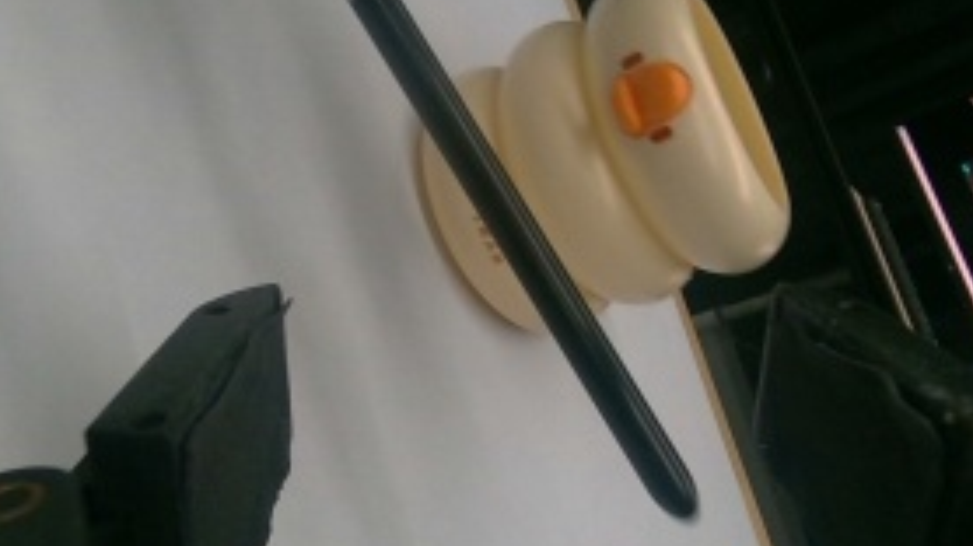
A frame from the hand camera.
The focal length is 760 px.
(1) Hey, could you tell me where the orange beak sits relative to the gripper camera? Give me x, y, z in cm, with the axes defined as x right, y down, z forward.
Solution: (5.3, -5.3, 20.7)
